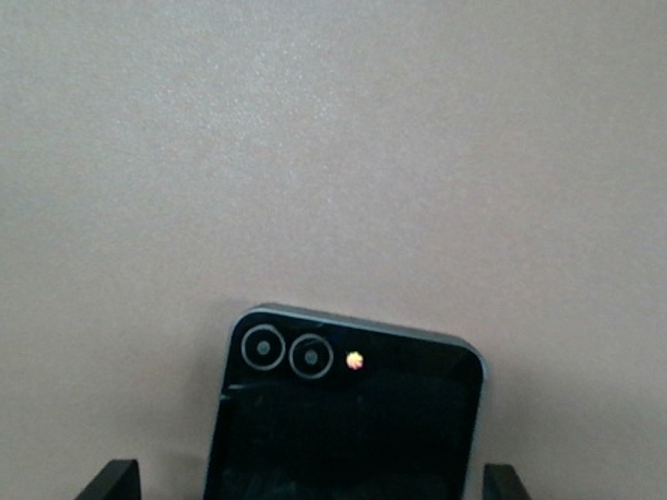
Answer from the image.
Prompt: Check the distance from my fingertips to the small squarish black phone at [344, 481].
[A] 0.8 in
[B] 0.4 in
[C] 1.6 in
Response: [B] 0.4 in

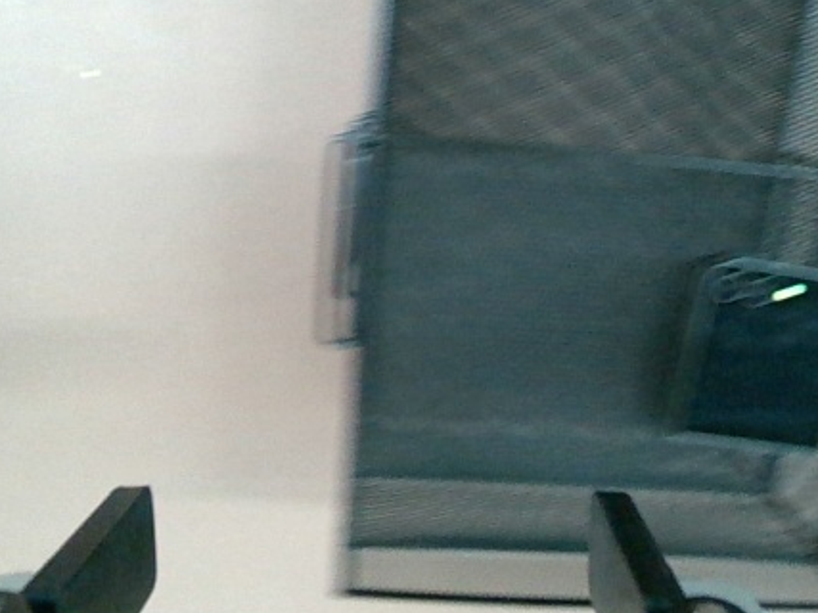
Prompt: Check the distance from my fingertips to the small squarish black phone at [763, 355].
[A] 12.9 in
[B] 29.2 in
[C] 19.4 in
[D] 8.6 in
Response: [D] 8.6 in

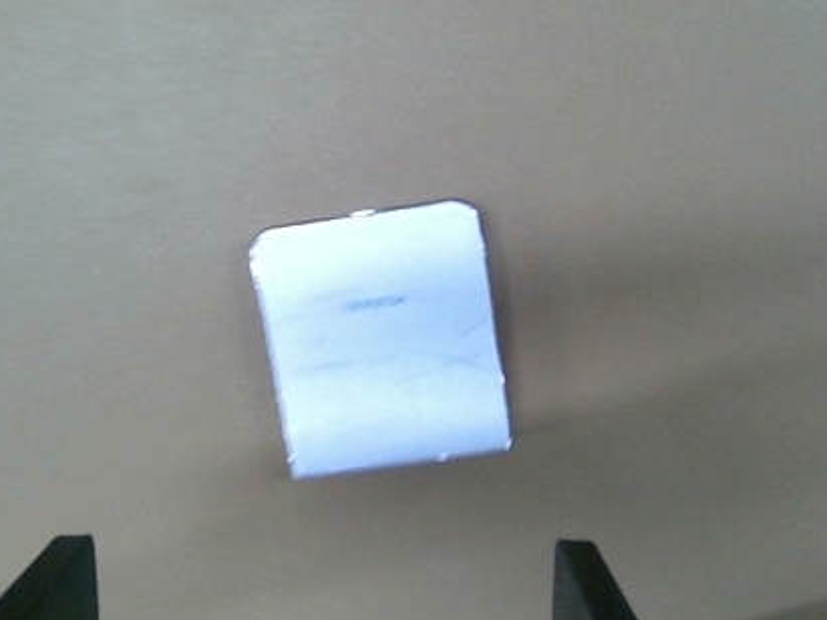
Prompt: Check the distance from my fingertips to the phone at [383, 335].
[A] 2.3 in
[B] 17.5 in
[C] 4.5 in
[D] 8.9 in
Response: [C] 4.5 in

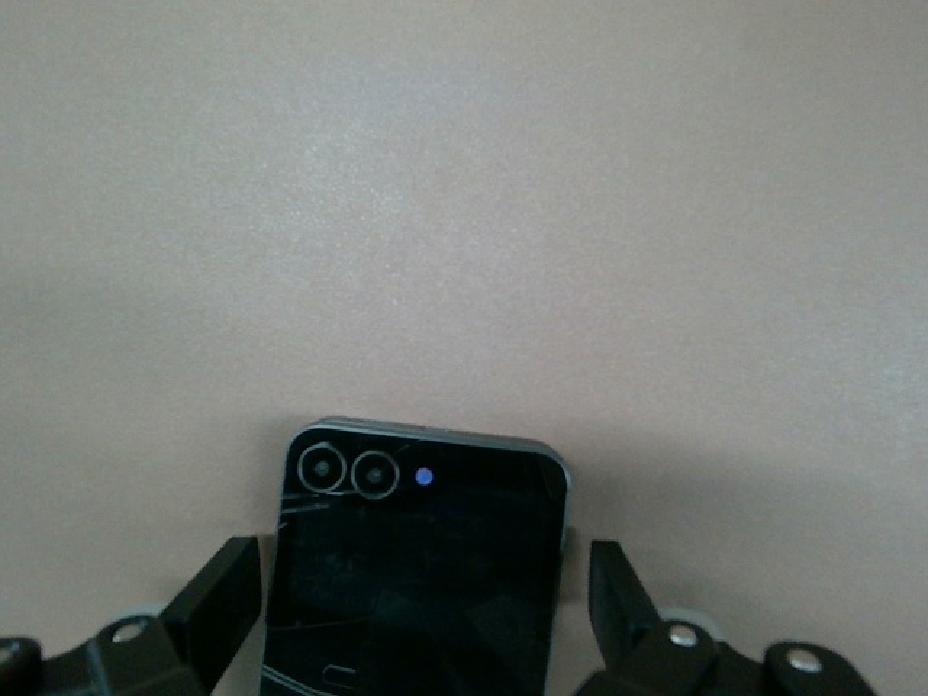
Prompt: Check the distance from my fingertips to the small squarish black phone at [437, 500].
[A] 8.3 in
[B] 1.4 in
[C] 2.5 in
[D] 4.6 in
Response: [B] 1.4 in

